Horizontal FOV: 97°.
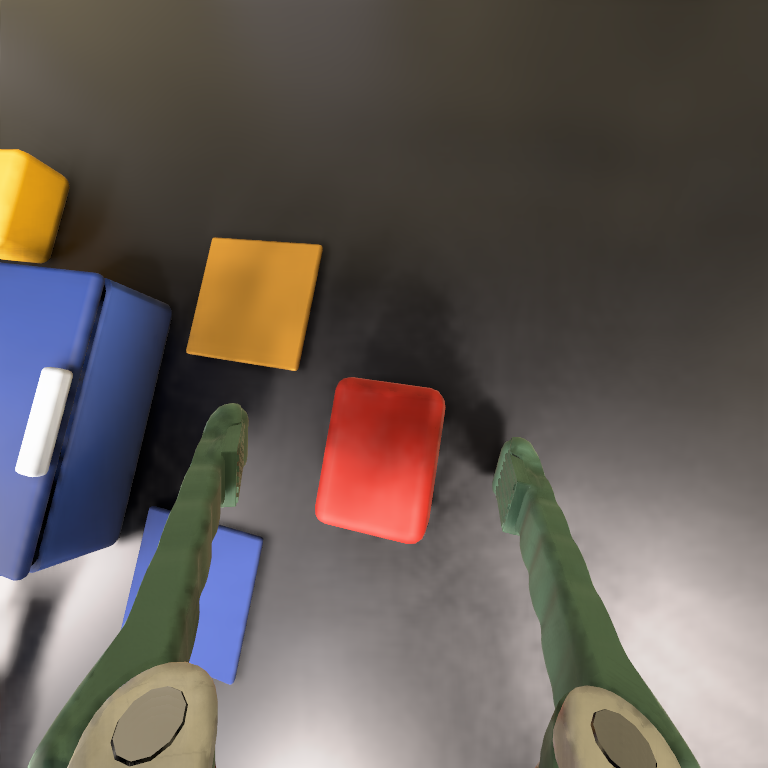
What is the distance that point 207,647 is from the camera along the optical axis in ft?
0.708

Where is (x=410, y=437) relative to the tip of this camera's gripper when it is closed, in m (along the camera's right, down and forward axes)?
(0.017, -0.006, -0.003)

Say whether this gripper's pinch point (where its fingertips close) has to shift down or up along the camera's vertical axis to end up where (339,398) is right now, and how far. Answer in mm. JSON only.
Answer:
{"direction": "up", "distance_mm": 25}

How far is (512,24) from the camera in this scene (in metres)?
0.230

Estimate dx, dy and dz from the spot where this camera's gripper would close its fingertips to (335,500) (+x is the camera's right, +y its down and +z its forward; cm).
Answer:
(-2.1, 2.7, 0.1)

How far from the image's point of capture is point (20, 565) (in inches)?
7.39

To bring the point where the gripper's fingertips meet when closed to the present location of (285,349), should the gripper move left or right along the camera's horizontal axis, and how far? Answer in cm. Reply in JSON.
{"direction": "left", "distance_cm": 6.3}

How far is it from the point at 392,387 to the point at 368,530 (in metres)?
0.073

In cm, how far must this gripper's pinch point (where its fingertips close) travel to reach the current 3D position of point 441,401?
4.1

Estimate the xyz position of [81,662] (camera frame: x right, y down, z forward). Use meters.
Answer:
(-0.213, 0.196, 0.239)

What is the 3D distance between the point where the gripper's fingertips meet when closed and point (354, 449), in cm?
1.1

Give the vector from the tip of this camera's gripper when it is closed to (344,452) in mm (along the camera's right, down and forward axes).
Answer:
(-16, 3, 3)

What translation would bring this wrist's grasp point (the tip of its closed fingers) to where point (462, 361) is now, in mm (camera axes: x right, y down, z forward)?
(53, -47, 36)

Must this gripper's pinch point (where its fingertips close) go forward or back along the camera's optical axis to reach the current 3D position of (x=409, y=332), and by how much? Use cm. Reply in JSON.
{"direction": "forward", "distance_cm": 4.5}

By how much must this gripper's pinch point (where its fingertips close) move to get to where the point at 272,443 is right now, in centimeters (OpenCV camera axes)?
(-7.1, 0.7, 5.6)

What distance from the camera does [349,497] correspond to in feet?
0.569

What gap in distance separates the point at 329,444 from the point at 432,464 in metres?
0.055

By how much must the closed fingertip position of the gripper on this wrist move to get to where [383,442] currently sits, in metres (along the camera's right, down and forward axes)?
(0.004, -0.003, 0.000)

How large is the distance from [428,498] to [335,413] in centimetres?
6.5

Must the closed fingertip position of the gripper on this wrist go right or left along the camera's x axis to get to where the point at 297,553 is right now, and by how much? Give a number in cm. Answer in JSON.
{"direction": "left", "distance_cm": 5.1}
